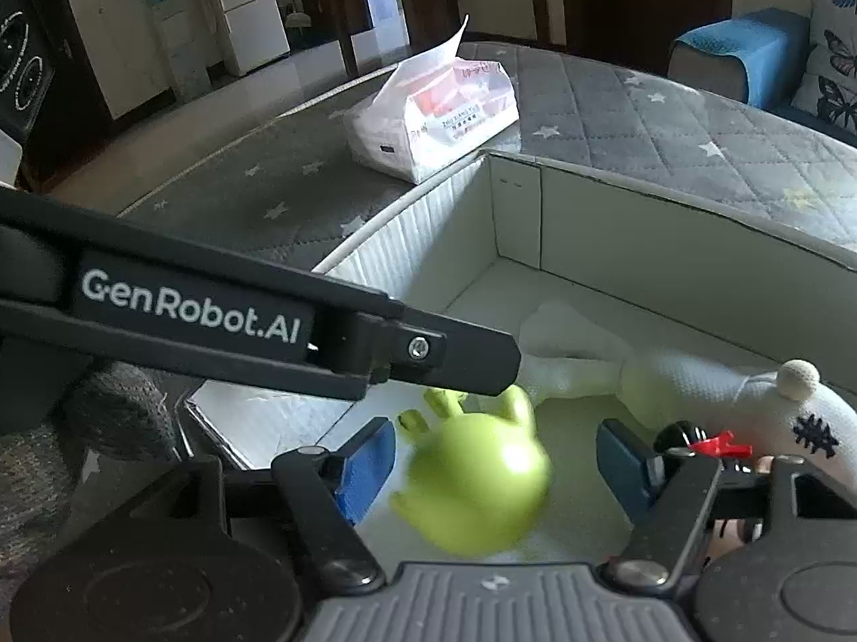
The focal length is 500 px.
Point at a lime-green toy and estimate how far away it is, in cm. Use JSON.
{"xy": [482, 486], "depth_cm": 13.9}
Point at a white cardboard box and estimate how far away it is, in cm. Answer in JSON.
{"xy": [629, 218], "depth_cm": 21.8}
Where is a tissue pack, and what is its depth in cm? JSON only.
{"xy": [435, 118], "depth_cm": 35.2}
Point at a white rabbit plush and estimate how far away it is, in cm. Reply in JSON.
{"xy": [728, 399], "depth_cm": 16.0}
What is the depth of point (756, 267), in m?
0.19
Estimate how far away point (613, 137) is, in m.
0.39
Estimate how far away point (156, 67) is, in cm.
302.9
